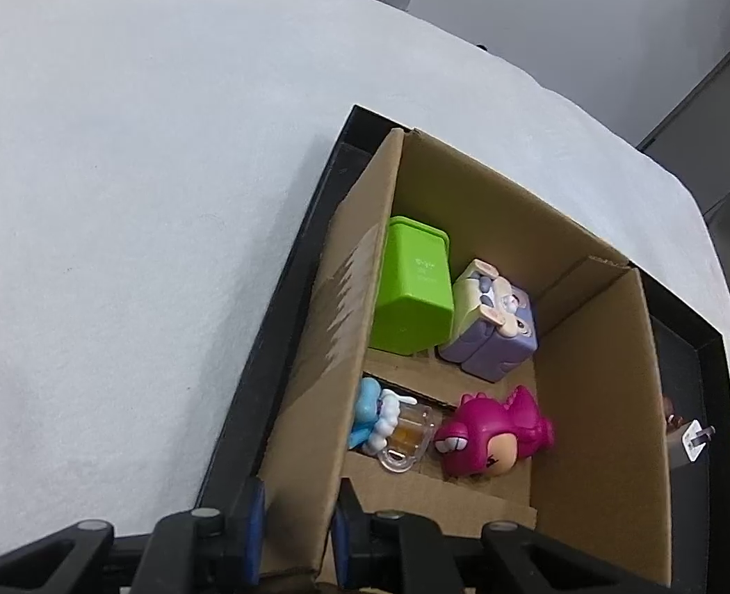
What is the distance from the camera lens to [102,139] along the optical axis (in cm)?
28.1

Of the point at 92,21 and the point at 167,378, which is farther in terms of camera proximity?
the point at 92,21

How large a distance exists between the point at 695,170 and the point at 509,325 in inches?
55.88

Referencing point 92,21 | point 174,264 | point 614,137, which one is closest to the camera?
point 174,264

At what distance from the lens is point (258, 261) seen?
0.275 meters

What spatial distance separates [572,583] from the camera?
0.075m

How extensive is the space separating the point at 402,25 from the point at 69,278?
0.464 metres

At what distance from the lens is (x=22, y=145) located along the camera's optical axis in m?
0.256

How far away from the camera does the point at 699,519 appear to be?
33.2 cm

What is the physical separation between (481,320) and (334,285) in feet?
0.270

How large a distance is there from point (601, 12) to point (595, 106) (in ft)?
1.113

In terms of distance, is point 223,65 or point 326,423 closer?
point 326,423

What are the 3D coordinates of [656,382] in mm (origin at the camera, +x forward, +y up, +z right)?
(211, -34, 137)

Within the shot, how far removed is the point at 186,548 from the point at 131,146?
27.4 centimetres

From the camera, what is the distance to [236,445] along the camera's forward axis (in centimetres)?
21.3

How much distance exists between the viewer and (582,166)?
1.711ft

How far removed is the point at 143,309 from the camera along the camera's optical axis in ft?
0.762

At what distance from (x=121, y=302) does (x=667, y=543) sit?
0.266m

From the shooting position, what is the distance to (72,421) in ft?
0.624

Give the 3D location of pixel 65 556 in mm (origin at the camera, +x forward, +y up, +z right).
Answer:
(71, -44, -52)

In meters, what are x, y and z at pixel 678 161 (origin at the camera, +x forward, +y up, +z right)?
(1.359, 0.449, 0.979)

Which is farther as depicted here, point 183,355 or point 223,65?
point 223,65

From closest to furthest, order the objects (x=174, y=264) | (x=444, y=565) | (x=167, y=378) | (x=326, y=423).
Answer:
(x=444, y=565) < (x=326, y=423) < (x=167, y=378) < (x=174, y=264)
